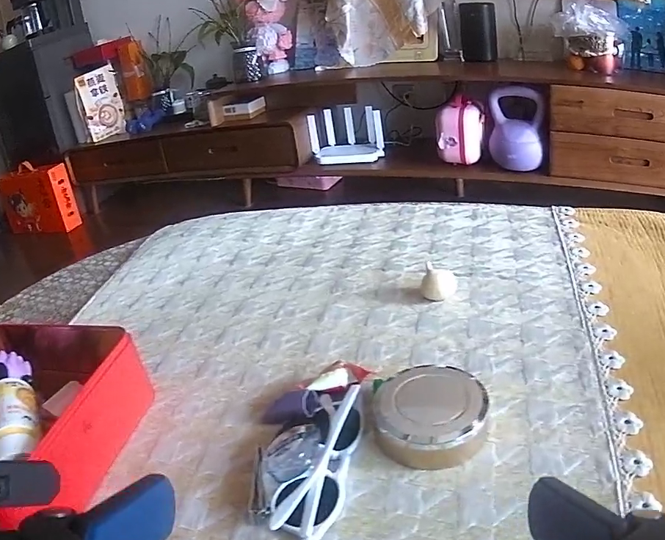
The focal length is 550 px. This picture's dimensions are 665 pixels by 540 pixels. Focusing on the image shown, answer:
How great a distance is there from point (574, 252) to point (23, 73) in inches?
97.61

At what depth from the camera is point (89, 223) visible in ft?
7.594

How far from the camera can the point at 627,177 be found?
1.477m

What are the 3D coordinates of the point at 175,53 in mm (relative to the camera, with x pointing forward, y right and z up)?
(2197, -683, 964)

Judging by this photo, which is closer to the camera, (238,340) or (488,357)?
(488,357)

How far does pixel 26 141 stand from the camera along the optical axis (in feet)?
7.655

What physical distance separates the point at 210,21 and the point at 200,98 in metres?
0.324

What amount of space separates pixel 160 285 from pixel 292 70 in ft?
5.288

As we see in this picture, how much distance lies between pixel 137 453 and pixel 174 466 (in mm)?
38

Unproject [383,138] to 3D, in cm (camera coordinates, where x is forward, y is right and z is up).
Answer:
(189.6, 17.5, 46.9)

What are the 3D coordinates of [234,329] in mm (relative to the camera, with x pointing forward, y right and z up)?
(490, -89, -53)

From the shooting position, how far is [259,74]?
195.7 centimetres

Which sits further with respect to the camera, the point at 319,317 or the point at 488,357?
the point at 319,317

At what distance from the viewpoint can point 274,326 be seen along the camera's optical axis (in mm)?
483

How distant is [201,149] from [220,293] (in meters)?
1.584

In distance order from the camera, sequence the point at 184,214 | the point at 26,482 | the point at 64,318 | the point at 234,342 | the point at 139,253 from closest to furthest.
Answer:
the point at 26,482
the point at 234,342
the point at 64,318
the point at 139,253
the point at 184,214

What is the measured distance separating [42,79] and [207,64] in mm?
762

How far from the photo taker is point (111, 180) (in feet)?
7.379

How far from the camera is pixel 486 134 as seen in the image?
1.682m

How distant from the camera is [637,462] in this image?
0.946ft

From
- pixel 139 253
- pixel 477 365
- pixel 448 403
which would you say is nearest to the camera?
pixel 448 403

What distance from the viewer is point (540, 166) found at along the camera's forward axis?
63.58 inches
